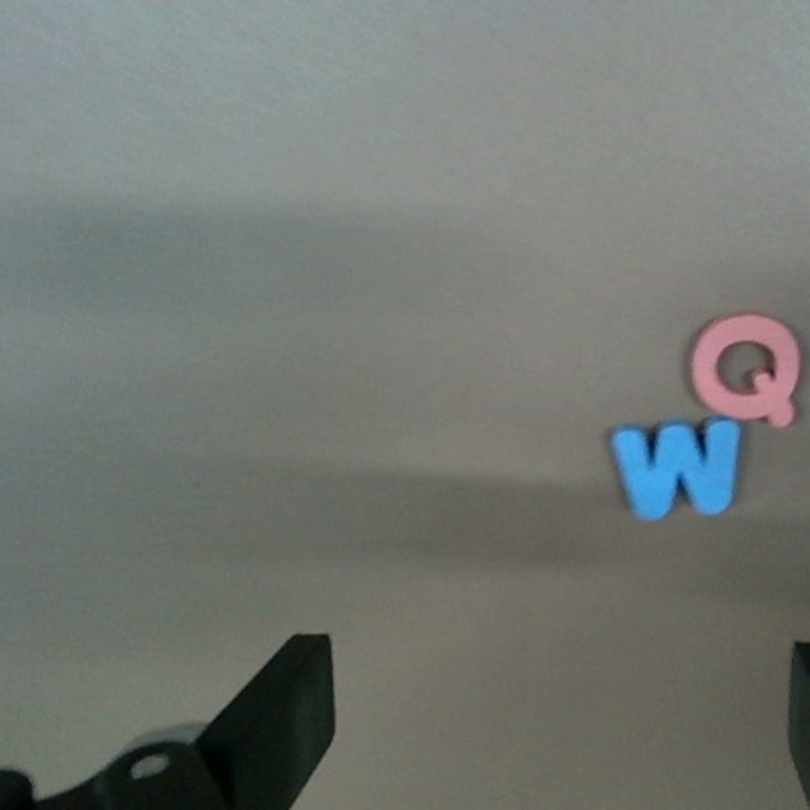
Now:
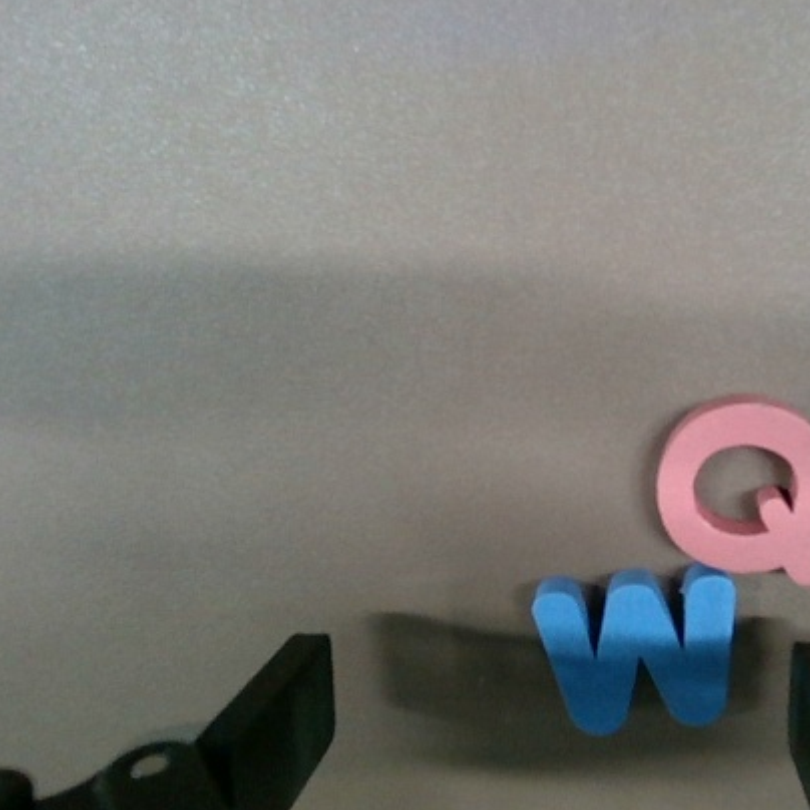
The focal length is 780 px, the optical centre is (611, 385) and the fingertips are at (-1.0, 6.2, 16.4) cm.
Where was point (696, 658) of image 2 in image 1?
[713, 472]
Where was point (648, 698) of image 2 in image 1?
[682, 497]
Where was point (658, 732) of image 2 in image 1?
[687, 521]
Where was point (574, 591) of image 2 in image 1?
[638, 431]
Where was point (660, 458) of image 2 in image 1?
[694, 349]
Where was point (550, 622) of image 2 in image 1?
[623, 450]
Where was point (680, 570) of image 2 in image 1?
[705, 418]
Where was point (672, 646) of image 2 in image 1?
[698, 465]
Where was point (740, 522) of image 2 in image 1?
[743, 388]
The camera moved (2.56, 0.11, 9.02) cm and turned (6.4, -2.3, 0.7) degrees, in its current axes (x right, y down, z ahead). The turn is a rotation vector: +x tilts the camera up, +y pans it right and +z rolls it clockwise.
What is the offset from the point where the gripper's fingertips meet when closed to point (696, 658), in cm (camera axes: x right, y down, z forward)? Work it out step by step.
Same point in image 1: (713, 472)
Lens distortion: small
With the camera's turn undone = (713, 472) rotated by (-6.4, 2.3, -0.7) degrees = (749, 561)
Parallax in y = 561 - 658 = -97 px
Pixels from centre = 561 - 385 = 176 px
Depth = (focal length * move down - pixels from centre * move ahead) / parallax = (780 * 0.11 - 176 * 9.02) / (-97) = (85.8 - 1587.52) / (-97) = -1501.72 / (-97) = 15.5 cm
Right of the camera = (x - centre x) * depth / focal length = (696 - 611) * 15.5 / 780 = 1.7 cm
Down from the camera = (y - centre y) * depth / focal length = (658 - 385) * 15.5 / 780 = 5.4 cm
Offset = (right, down, depth) - fingertips = (1.7, 5.4, 15.5) - (-1.0, 6.2, 16.4) = (2.7, -0.8, -0.9) cm
Is that point where the fingertips would close? maybe
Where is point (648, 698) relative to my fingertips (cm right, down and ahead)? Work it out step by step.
Same point in image 1: (682, 497)
Lens distortion: small
With the camera's turn undone = (682, 497) rotated by (-6.4, 2.3, -0.7) degrees = (718, 587)
Parallax in y = 587 - 698 = -111 px
Pixels from centre = 587 - 385 = 202 px
Depth = (focal length * move down - pixels from centre * move ahead) / parallax = (780 * 0.11 - 202 * 9.02) / (-111) = (85.8 - 1822.04) / (-111) = -1736.24 / (-111) = 15.6 cm
Right of the camera = (x - centre x) * depth / focal length = (648 - 611) * 15.6 / 780 = 0.7 cm
Down from the camera = (y - centre y) * depth / focal length = (698 - 385) * 15.6 / 780 = 6.3 cm
Offset = (right, down, depth) - fingertips = (0.7, 6.3, 15.6) - (-1.0, 6.2, 16.4) = (1.7, 0.1, -0.8) cm
Is that point where the fingertips would close? yes
